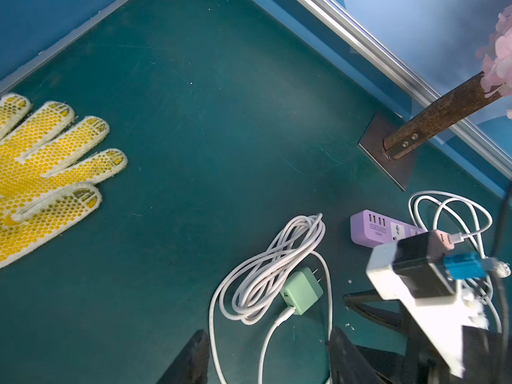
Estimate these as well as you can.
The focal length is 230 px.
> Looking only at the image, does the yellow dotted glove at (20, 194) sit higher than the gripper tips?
yes
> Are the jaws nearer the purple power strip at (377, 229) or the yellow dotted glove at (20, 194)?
the yellow dotted glove
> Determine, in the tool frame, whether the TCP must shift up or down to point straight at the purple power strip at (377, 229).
down
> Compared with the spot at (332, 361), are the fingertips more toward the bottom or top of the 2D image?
top
